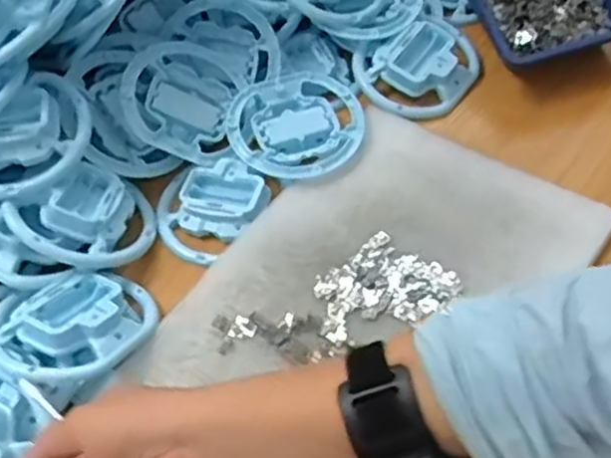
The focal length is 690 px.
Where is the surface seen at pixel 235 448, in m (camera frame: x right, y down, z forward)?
(-0.033, 0.105, 0.333)

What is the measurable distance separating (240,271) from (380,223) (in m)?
0.104

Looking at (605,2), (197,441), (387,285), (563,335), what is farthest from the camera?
(605,2)

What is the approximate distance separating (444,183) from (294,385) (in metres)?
0.233

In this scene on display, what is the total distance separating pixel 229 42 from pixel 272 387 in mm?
343

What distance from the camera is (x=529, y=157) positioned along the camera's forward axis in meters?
0.565

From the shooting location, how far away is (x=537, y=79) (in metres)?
0.575

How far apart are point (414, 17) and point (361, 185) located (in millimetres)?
164

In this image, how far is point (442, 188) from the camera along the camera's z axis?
506 millimetres

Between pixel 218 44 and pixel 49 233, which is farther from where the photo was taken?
pixel 218 44

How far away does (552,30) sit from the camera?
1.857 feet

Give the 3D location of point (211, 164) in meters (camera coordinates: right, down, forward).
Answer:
(-0.071, -0.049, 0.532)

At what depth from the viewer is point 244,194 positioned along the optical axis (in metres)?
0.519

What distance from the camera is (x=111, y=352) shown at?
43.4 cm

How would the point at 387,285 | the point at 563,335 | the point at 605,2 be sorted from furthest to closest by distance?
the point at 605,2 > the point at 387,285 > the point at 563,335

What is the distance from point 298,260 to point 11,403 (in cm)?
19.9

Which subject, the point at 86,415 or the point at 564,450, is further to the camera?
the point at 86,415

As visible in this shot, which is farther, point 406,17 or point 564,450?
point 406,17

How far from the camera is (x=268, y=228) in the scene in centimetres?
49.5

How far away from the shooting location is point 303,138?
0.544 metres

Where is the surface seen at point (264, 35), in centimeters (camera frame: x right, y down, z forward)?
(-3.3, -15.8, 56.7)

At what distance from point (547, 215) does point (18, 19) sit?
381 millimetres

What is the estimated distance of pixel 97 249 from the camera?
47.9 centimetres
